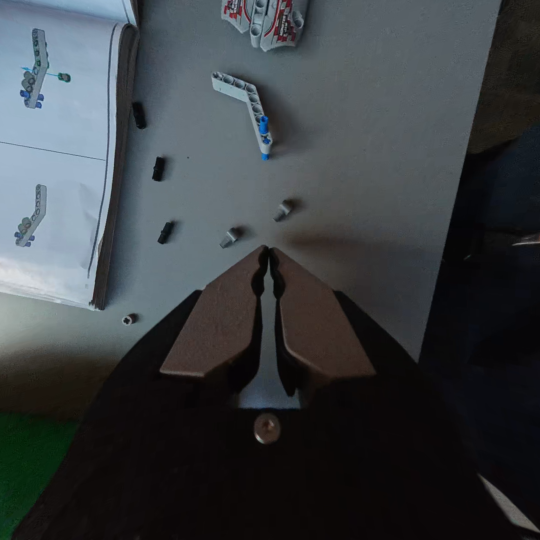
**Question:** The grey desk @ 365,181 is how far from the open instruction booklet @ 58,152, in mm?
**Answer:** 213

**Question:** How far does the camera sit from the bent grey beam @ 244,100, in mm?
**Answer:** 155

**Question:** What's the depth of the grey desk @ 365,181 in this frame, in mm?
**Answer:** 160

